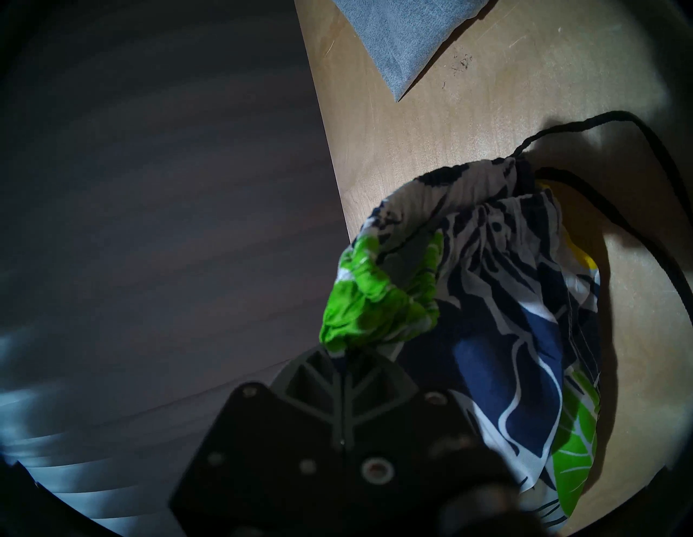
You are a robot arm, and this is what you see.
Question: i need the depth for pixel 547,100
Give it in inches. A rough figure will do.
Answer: Around 5 in

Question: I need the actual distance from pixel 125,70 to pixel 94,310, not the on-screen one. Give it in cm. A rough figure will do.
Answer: Around 77 cm

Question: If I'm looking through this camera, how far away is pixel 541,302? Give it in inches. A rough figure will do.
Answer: Around 5 in

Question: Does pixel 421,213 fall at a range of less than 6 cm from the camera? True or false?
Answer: False

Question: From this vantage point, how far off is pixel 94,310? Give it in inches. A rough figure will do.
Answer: Around 29 in

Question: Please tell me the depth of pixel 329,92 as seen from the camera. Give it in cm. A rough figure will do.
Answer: Around 36 cm

